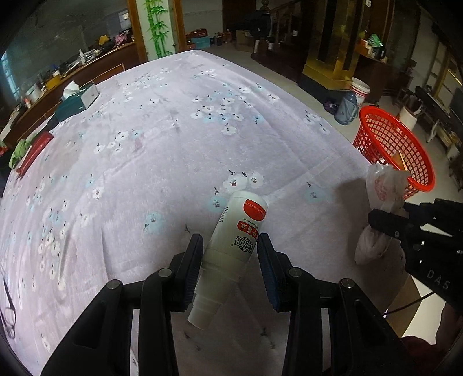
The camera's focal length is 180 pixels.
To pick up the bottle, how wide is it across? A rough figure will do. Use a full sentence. Width-wise, the bottle comes in at 3 centimeters.
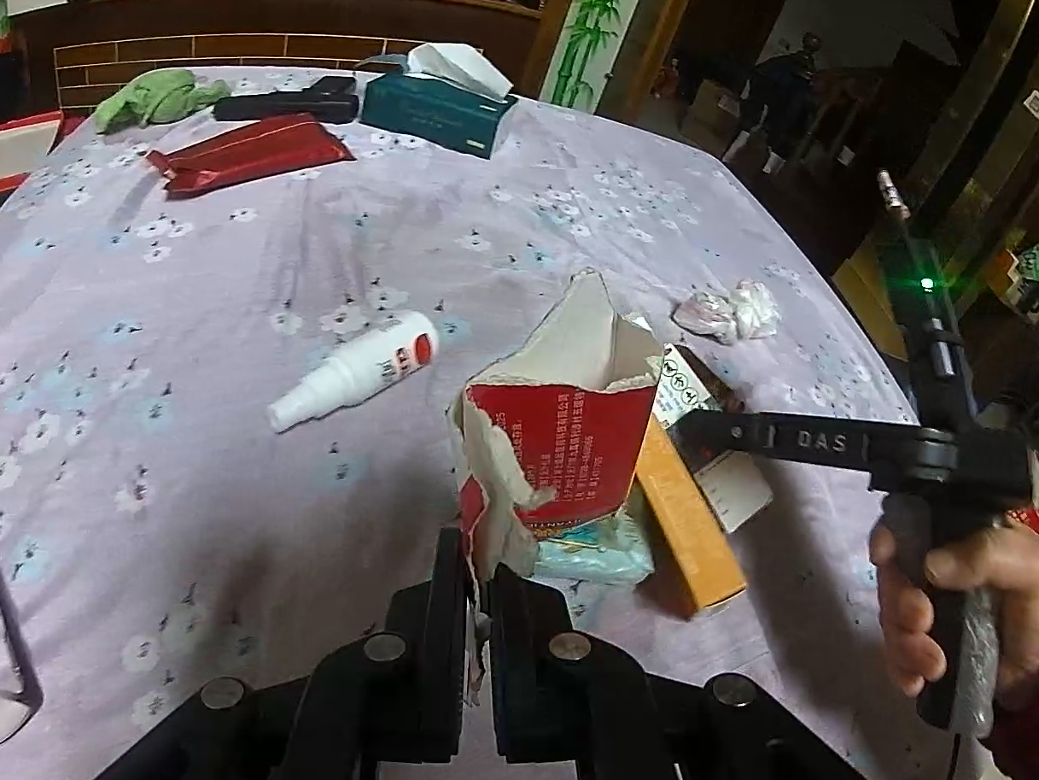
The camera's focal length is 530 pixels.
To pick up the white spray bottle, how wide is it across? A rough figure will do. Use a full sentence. Width-wise, the white spray bottle comes in at 3 centimeters.
